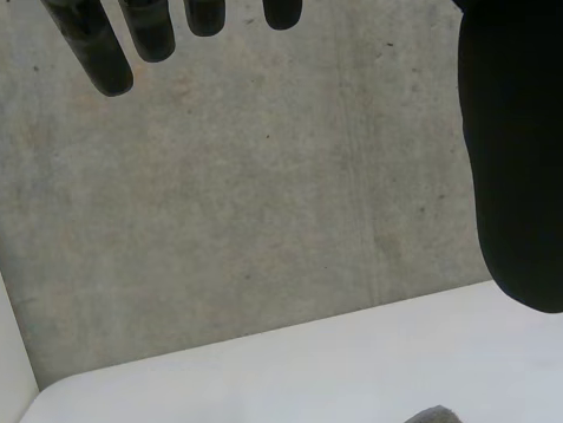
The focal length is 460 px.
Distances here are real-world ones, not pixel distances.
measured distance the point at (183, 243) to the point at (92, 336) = 8.3 inches
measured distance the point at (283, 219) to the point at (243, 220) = 2.5 inches
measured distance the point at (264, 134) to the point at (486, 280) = 18.6 inches
